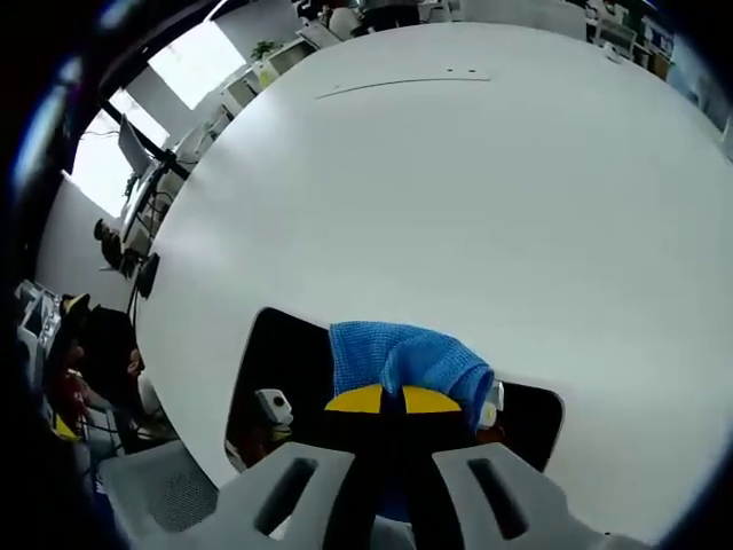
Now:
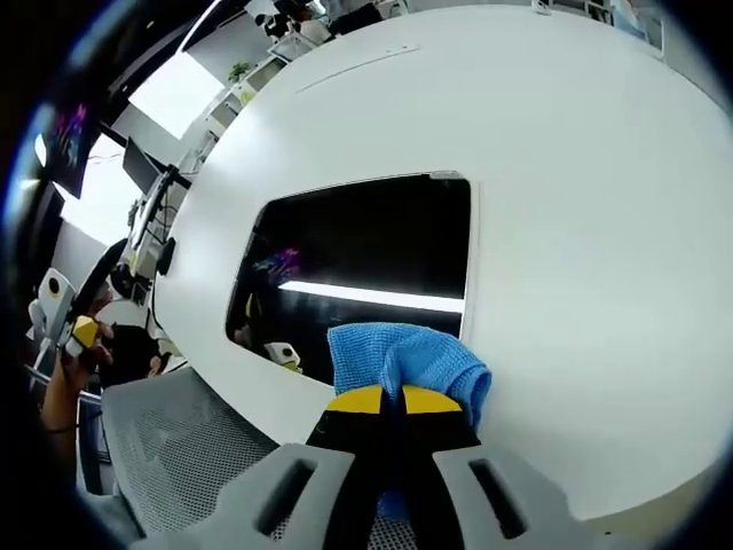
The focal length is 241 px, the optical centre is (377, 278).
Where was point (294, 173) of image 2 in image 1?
[313, 269]
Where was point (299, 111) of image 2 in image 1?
[323, 135]
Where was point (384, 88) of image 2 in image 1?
[457, 144]
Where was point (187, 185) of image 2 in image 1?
[184, 175]
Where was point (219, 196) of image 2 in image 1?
[209, 231]
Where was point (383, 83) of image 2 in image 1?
[453, 131]
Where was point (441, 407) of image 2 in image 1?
on the gripper
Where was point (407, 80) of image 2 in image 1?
[491, 141]
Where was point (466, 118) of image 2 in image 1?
[578, 271]
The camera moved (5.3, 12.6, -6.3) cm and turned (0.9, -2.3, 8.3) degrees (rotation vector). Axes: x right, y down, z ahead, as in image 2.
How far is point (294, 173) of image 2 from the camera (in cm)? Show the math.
In image 1: (313, 269)
Lens distortion: too large to triangulate
Estimated depth ≈ 25.2 cm
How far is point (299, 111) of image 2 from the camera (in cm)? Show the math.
In image 1: (323, 135)
Lens distortion: too large to triangulate
Estimated depth ≈ 33.4 cm
